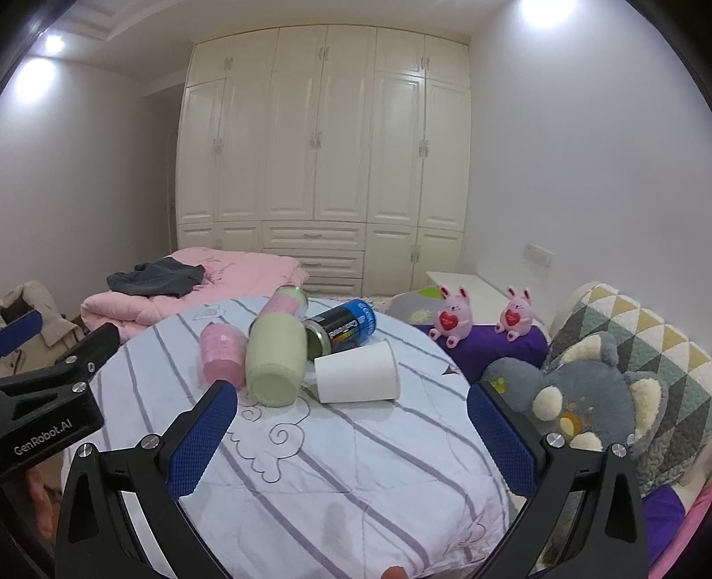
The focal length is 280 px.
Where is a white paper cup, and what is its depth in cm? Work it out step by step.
Pixel: (359, 374)
Edges: (316, 380), (397, 368)
Span in the image = √((397 − 316)² + (380 − 368)²) = 82 px
Physical span ≈ 8.5 cm
Distance from the camera = focal length × physical span ÷ span in the image = 280 × 8.5 ÷ 82 = 29.0 cm
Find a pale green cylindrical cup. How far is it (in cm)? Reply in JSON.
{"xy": [275, 358], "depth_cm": 28.0}
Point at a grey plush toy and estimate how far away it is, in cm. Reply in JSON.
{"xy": [535, 393], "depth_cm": 58.2}
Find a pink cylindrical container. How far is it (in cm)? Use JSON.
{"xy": [223, 344], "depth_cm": 30.7}
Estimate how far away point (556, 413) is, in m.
0.48
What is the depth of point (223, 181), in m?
1.82
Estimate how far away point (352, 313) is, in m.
0.40
